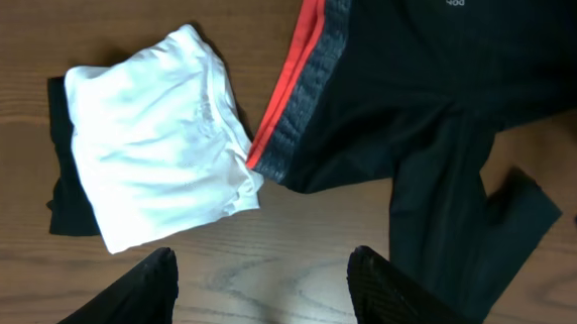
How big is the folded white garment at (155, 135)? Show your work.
Physical size ≈ 21.0 cm
Opposite edges: (129, 58), (188, 228)
Size in pixels = √((188 - 129)² + (228 - 58)²) = 180 px
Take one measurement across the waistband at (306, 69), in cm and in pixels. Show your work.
Physical size ≈ 6.1 cm
Opposite edges: (285, 62), (329, 77)
Size in pixels = √((329 - 285)² + (77 - 62)²) = 46 px
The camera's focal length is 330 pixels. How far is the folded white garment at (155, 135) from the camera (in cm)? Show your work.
Distance = focal length · physical size / size in pixels = 330 · 21.0 / 180 = 38.5 cm
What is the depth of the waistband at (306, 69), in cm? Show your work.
Distance = focal length · physical size / size in pixels = 330 · 6.1 / 46 = 43.8 cm
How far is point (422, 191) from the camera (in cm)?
41.3
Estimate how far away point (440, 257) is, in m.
0.40
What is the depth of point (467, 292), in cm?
39.6
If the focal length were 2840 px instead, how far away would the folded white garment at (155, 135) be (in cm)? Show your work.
Distance = focal length · physical size / size in pixels = 2840 · 21.0 / 180 = 331.3 cm
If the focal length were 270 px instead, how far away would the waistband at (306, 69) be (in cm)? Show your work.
Distance = focal length · physical size / size in pixels = 270 · 6.1 / 46 = 35.8 cm
